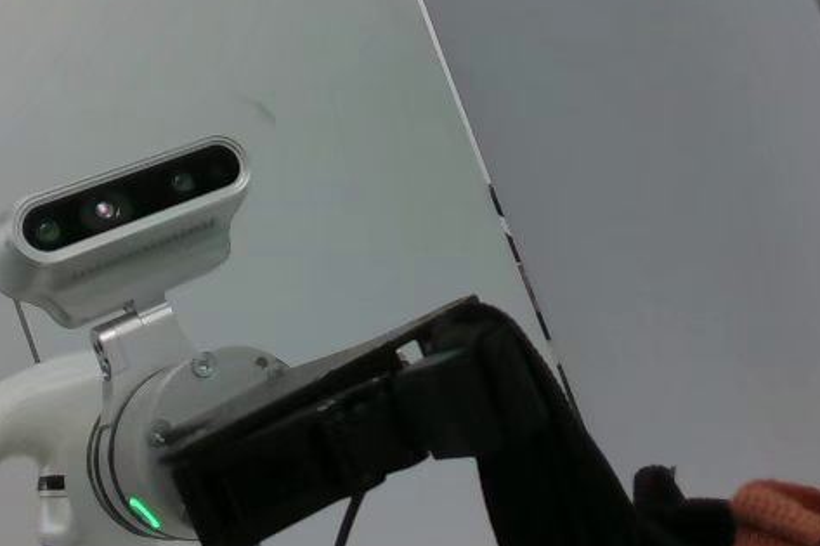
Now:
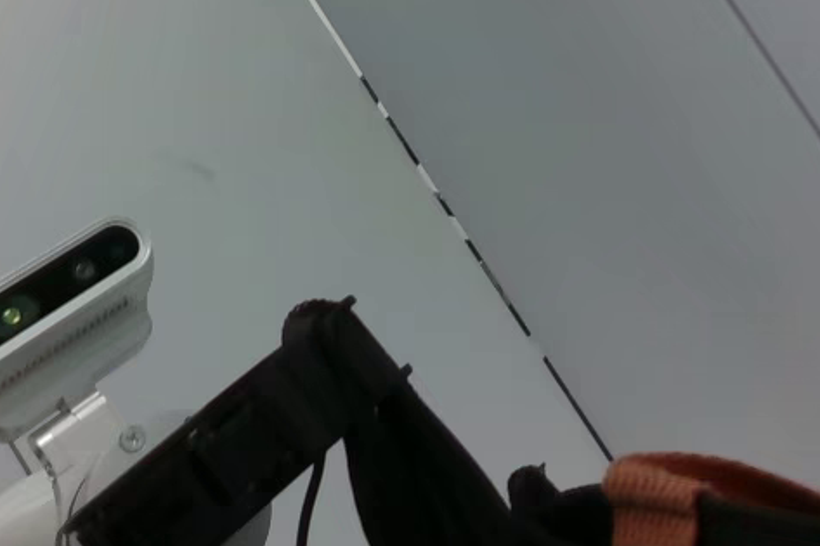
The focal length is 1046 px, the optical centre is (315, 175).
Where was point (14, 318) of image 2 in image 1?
[108, 213]
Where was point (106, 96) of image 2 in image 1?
[186, 16]
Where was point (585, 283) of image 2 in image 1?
[617, 305]
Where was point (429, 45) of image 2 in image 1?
[516, 36]
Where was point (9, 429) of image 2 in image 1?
[76, 317]
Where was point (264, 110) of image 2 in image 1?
[337, 64]
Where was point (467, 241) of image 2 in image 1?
[508, 236]
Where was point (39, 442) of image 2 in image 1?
[101, 337]
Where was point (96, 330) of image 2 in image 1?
[179, 242]
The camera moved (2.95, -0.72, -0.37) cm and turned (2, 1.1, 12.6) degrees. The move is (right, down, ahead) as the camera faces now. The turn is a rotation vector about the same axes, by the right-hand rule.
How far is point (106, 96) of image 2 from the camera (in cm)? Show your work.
In image 1: (186, 16)
Lens distortion: small
Without the rotation = (186, 16) rotated by (-2, -1.1, -12.6) degrees = (139, 87)
Parallax in x = 139 - 106 = 33 px
Pixels from centre = 139 - 315 = -176 px
Depth = (focal length × move right - pixels from centre × move ahead) / parallax = (1046 × 2.95 - (-176) × (-0.37)) / 33 = (3085.7 - 65.12) / 33 = 3020.58 / 33 = 91.5 cm
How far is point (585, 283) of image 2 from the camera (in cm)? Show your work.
In image 1: (617, 305)
Lens distortion: small
Without the rotation = (617, 305) rotated by (-2, -1.1, -12.6) degrees = (622, 274)
Parallax in x = 622 - 585 = 37 px
Pixels from centre = 622 - 315 = 307 px
Depth = (focal length × move right - pixels from centre × move ahead) / parallax = (1046 × 2.95 - 307 × (-0.37)) / 37 = (3085.7 - (-113.59)) / 37 = 3199.29 / 37 = 86.5 cm
